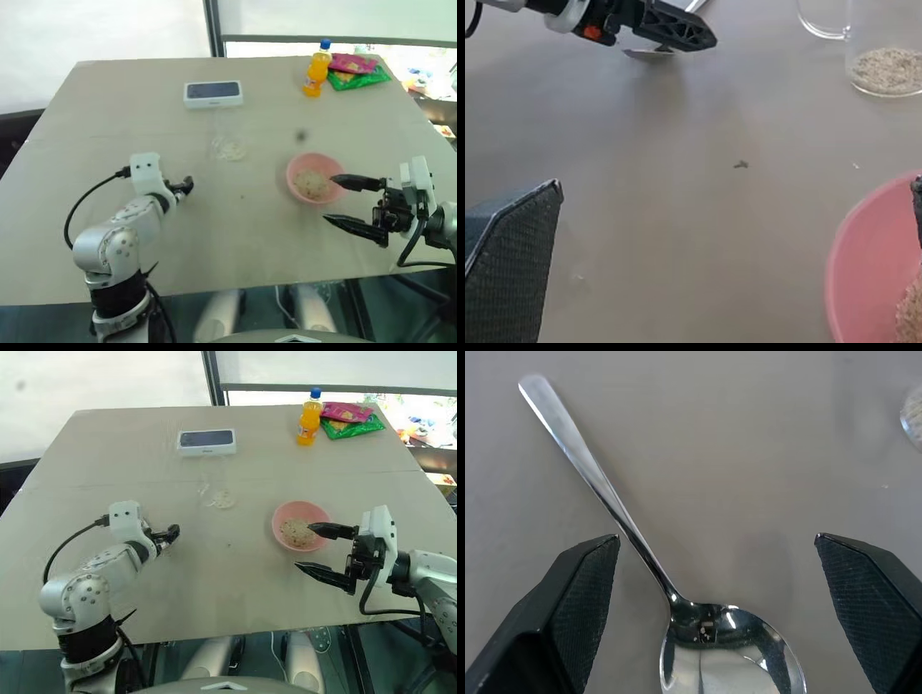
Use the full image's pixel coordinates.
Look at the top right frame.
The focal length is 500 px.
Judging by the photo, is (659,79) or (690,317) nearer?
(690,317)

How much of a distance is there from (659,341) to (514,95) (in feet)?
0.888

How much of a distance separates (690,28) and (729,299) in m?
0.225

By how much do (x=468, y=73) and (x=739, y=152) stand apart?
28.8cm

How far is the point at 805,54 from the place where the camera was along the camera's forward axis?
0.388 meters

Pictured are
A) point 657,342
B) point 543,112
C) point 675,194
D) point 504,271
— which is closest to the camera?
point 504,271

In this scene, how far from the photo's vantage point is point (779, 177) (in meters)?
0.297

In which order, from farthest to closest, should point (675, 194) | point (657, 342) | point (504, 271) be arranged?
point (675, 194)
point (657, 342)
point (504, 271)

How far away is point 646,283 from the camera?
25.5 cm

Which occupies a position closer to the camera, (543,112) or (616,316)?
(616,316)

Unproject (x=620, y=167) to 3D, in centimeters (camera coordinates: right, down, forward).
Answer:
(-4.8, -0.3, 32.7)

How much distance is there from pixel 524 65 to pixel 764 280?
0.318 meters

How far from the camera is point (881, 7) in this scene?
0.997ft

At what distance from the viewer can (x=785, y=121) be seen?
33.5 cm

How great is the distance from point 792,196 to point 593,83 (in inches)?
8.08

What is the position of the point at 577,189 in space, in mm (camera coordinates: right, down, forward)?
(-75, 11, 320)

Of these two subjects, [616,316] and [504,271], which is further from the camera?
[616,316]

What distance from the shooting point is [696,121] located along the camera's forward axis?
1.148 ft

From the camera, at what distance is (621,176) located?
1.052 feet

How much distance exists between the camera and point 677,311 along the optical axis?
0.239 metres

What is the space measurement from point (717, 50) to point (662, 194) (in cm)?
16.2

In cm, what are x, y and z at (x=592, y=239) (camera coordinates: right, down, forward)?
(-5.8, 3.9, 28.5)

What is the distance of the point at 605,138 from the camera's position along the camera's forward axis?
1.156ft
